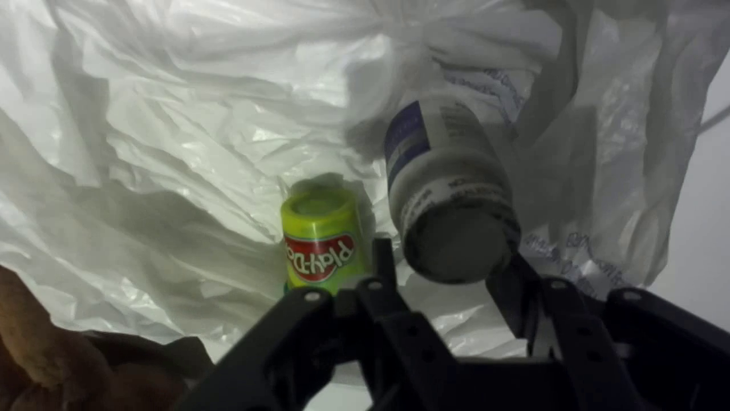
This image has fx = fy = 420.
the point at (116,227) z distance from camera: 7.3 in.
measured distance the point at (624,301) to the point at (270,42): 6.2 in.
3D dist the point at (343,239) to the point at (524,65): 4.4 in.
